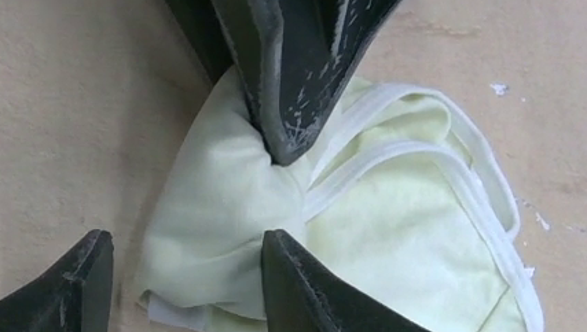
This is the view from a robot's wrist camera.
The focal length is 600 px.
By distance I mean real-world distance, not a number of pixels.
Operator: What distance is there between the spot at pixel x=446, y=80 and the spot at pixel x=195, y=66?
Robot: 10.0 cm
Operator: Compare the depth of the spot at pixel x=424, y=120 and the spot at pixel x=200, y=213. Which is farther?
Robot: the spot at pixel x=424, y=120
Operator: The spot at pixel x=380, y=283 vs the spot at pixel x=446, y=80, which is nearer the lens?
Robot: the spot at pixel x=380, y=283
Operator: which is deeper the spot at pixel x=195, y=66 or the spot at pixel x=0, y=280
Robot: the spot at pixel x=195, y=66
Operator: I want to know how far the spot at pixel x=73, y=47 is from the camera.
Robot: 16.8 cm
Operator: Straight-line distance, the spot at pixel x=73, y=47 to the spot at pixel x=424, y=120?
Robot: 11.8 cm
